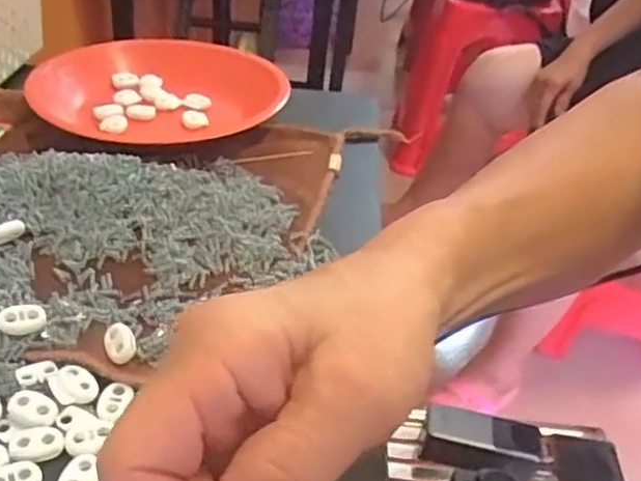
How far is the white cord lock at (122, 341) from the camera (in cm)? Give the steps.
Edge pixels: (120, 322), (120, 365)
Physical span ≈ 2.1 cm
Apparent span = 365 - 322 = 43 px
Focal length ≈ 670 px
Depth = focal length * physical span / apparent span = 670 * 2.1 / 43 = 32.7 cm
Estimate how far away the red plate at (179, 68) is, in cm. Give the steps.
Edge pixels: (24, 92), (291, 92)
Physical span ≈ 21.1 cm
Apparent span = 291 - 24 = 267 px
Depth = focal length * physical span / apparent span = 670 * 21.1 / 267 = 52.9 cm
